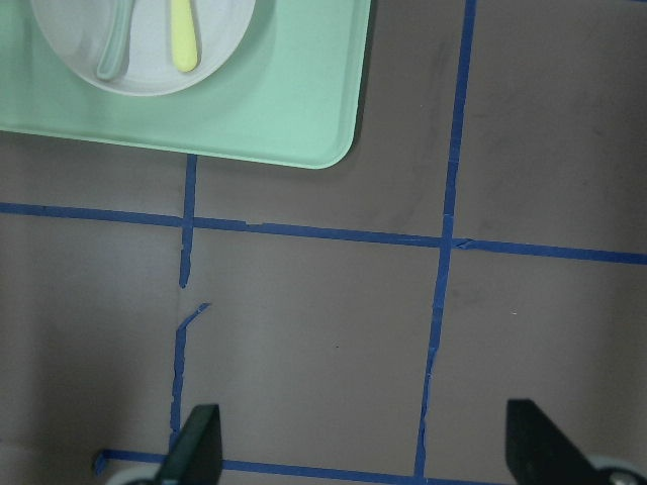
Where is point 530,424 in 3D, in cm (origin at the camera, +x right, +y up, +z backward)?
(5.7, -5.0, -12.9)

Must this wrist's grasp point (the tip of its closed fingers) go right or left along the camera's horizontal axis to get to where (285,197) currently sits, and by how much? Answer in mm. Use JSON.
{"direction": "left", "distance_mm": 49}

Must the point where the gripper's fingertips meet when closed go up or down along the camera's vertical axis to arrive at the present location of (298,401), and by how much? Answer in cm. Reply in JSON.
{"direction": "down", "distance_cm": 9.3}

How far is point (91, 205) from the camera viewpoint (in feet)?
1.44

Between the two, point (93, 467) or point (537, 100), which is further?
point (93, 467)

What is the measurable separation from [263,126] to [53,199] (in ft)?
0.69

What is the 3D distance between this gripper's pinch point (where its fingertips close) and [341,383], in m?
0.30

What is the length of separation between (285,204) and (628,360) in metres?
0.36

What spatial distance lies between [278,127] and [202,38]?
0.10 metres

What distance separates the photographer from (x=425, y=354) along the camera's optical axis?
44.5 centimetres

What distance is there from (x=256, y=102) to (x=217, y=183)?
82mm

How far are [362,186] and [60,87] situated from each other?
0.29 m

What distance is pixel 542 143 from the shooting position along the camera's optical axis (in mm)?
428

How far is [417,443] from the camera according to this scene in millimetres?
451

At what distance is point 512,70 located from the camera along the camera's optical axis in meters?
0.42

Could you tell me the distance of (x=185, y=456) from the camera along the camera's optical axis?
0.379ft

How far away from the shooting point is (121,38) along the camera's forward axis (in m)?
0.42

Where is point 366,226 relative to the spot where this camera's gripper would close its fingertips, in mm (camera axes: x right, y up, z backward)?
(26, 74, -276)

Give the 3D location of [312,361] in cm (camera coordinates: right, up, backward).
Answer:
(-1.1, -11.1, -44.6)

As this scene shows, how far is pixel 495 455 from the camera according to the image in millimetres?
452

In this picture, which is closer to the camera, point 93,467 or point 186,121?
point 186,121

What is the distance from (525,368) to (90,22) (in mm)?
514

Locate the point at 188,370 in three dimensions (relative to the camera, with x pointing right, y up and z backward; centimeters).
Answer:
(-13.0, -12.1, -44.9)

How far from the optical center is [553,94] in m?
0.42
